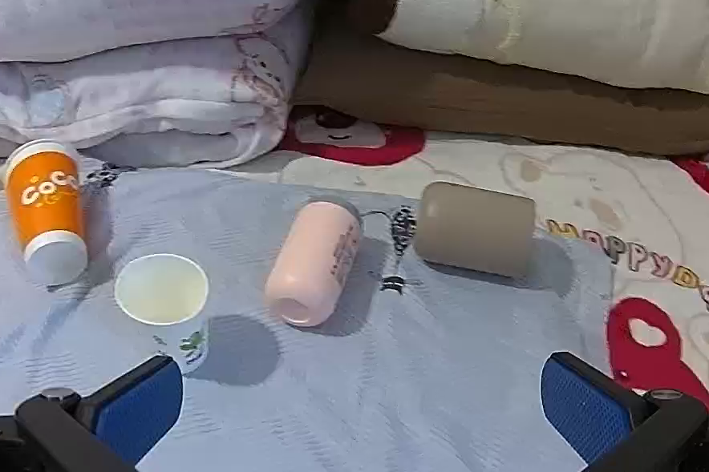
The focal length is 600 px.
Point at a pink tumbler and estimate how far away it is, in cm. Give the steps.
Pixel: (312, 265)
Opposite edges: (289, 323), (338, 202)
Apparent size = sqrt((338 - 289)^2 + (323 - 202)^2) = 131 px
Physical size ≈ 11.5 cm
Distance = focal length * physical size / apparent size = 600 * 11.5 / 131 = 52.7 cm
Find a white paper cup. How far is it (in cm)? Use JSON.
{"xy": [160, 291], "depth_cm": 42.7}
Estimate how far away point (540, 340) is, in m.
0.510
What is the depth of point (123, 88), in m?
0.591
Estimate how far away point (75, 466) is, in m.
0.064
